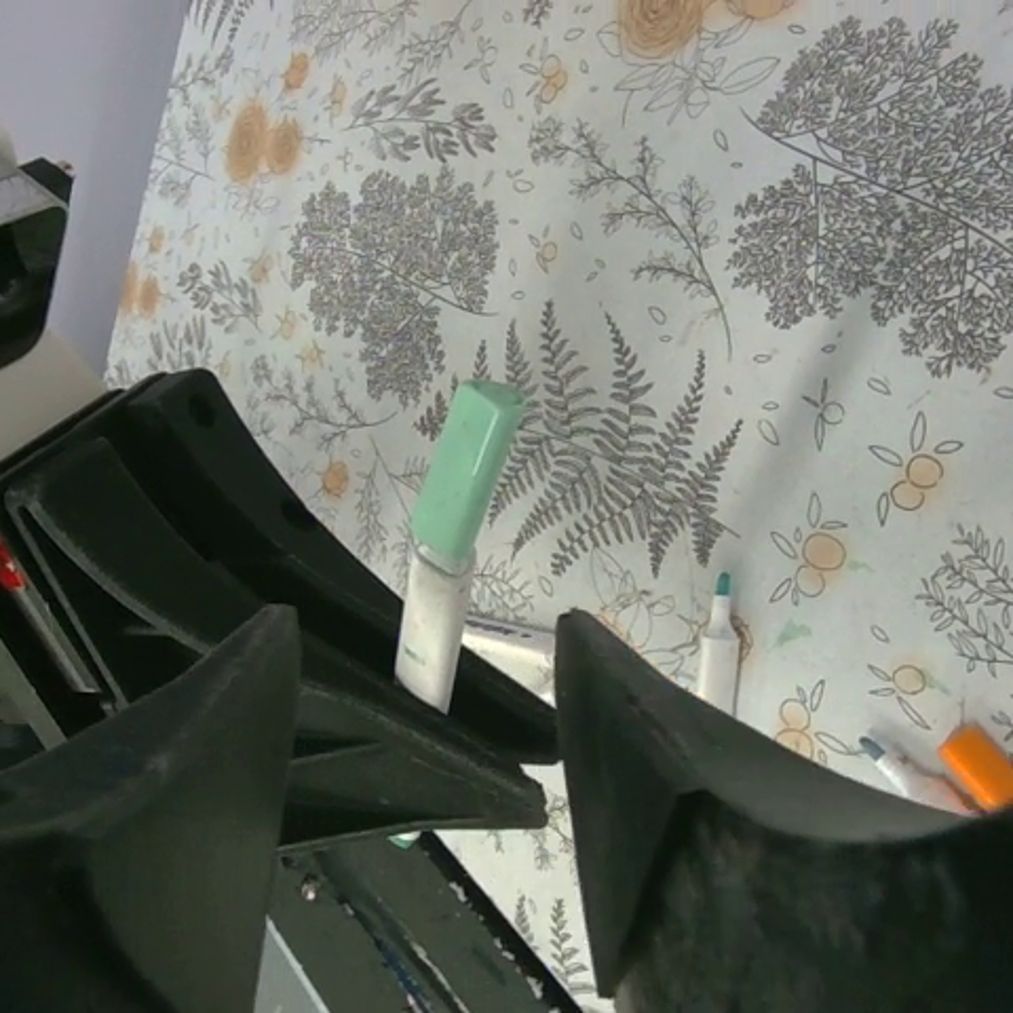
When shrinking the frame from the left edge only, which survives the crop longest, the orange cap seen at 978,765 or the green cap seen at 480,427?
the orange cap
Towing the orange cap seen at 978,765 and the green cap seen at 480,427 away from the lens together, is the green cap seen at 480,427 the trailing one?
yes
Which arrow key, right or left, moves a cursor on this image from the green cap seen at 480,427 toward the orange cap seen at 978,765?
right
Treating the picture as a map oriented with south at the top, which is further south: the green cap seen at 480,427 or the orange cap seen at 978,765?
the green cap
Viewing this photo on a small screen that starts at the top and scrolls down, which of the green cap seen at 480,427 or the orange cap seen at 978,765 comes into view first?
the green cap
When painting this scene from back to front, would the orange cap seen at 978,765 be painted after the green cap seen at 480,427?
no
